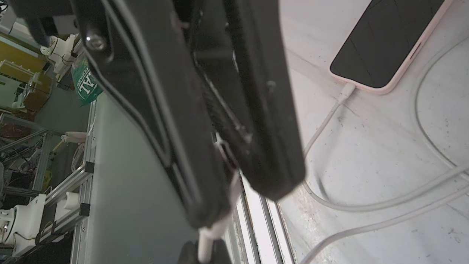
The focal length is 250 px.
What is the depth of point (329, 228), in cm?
27.2
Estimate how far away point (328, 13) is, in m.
0.363
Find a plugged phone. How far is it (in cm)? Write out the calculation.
Pixel: (398, 25)
Endpoints: (371, 0), (427, 39)
Size in pixels = sqrt((427 - 371)**2 + (39 - 0)**2) = 68 px
Real size ~ 8.1 cm
Depth = focal length * real size / size in pixels = 250 * 8.1 / 68 = 29.8 cm
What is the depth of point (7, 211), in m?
0.814
